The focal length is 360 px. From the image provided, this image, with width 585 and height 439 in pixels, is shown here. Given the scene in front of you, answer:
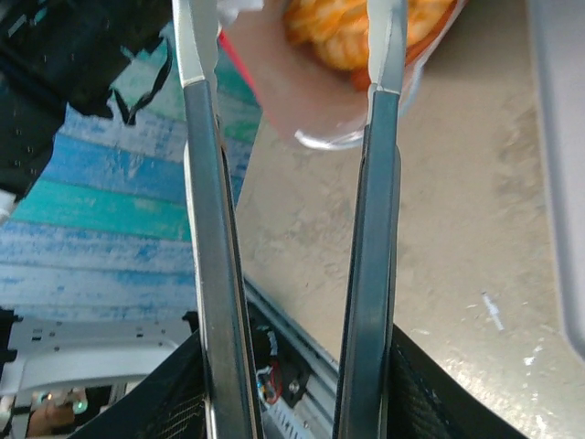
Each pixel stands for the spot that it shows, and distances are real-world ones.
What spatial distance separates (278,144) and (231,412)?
60.7 cm

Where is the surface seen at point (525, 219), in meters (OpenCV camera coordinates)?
(0.199, 0.002, 0.304)

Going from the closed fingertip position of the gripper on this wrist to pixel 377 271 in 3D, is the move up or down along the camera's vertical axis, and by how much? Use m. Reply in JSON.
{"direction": "up", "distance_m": 0.021}

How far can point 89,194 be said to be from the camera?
652 millimetres

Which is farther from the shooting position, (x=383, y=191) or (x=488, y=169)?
(x=488, y=169)

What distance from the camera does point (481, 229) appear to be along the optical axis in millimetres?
333

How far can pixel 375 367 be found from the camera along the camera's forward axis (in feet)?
0.25

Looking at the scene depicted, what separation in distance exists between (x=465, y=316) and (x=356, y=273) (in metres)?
0.30

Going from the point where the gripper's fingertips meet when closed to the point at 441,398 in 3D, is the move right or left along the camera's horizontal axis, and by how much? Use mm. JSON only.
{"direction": "right", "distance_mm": 23}

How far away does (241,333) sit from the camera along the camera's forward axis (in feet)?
0.25

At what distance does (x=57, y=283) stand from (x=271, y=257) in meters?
0.41

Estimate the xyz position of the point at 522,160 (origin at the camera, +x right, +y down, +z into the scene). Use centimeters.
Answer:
(20.3, -5.0, 31.3)

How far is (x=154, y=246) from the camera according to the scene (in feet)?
2.46

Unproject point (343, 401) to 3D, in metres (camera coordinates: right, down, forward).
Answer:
(0.011, 0.038, 0.075)

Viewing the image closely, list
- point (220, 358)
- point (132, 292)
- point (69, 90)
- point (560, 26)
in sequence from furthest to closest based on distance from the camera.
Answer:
point (132, 292) > point (560, 26) > point (69, 90) > point (220, 358)

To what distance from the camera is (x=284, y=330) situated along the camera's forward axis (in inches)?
21.83

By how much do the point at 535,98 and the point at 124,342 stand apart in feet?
1.59

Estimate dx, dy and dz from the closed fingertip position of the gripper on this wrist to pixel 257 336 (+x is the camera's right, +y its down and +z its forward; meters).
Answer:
(-0.055, 0.147, 0.448)

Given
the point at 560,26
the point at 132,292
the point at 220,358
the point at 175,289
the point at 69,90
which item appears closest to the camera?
the point at 220,358

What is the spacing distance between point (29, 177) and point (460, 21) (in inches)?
17.14

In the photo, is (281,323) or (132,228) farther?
(132,228)

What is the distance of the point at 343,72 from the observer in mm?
395

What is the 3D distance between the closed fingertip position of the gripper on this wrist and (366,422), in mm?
28

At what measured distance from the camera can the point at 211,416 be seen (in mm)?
72

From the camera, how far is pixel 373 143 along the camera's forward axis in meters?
0.09

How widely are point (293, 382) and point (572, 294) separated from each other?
0.36 metres

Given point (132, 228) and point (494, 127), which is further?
point (132, 228)
